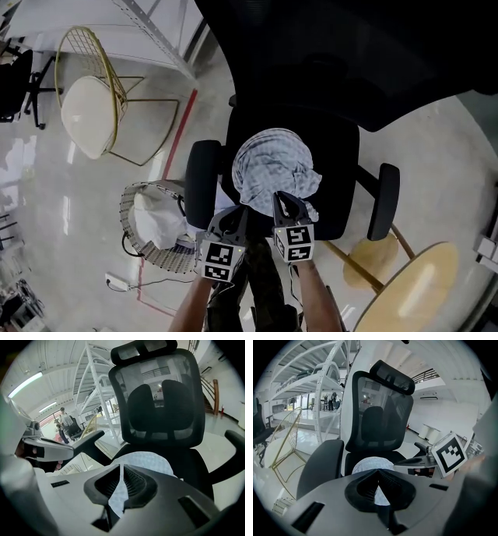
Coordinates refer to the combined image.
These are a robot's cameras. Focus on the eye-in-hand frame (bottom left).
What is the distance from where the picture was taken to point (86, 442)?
202 millimetres

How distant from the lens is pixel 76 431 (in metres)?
1.653

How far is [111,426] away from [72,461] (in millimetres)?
1396

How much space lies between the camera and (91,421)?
53.4cm

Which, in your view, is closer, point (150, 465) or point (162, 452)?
point (150, 465)

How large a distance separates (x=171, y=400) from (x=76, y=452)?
42.2cm

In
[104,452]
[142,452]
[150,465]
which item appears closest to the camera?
[150,465]

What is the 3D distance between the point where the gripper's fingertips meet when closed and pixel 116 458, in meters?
0.213

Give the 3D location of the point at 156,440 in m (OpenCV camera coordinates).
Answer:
(0.186, 0.019, 0.298)

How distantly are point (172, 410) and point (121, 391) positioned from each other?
28.3 cm

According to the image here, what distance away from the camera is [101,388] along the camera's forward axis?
52.5 cm

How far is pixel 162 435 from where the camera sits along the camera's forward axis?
0.877 feet

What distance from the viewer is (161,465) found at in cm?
20.3

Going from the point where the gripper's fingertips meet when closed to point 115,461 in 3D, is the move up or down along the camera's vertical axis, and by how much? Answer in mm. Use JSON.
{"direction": "down", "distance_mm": 77}

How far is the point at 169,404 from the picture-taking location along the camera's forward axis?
7.42 inches

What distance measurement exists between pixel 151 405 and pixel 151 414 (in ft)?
0.142

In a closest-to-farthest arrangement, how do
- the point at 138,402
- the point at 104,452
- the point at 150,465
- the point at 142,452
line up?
the point at 150,465, the point at 138,402, the point at 142,452, the point at 104,452

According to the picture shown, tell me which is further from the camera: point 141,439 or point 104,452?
point 104,452

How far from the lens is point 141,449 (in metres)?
0.346

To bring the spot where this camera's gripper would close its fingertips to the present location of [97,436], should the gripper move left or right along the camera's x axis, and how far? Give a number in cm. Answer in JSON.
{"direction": "left", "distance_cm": 10.7}

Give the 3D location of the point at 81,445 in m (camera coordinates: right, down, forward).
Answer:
(-0.155, 0.032, 0.185)

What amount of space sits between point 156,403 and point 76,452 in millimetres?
377

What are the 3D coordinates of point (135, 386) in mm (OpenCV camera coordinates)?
(59, -255, 236)

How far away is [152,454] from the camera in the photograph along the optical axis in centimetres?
27.0

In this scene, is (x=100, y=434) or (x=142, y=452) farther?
(x=142, y=452)

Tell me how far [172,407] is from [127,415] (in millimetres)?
225

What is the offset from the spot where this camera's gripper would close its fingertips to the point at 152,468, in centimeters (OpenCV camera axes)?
(12.9, 7.9, 10.5)
